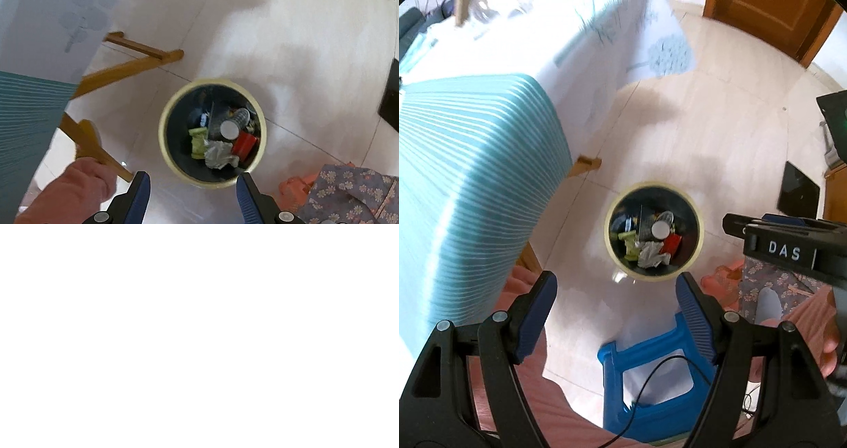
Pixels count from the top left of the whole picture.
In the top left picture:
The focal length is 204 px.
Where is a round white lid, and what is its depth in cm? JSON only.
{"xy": [229, 129], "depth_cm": 56.0}
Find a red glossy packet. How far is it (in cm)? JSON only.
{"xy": [245, 144], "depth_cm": 58.3}
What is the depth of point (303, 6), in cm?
65.1
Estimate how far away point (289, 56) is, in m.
0.67
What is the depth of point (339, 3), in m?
0.59
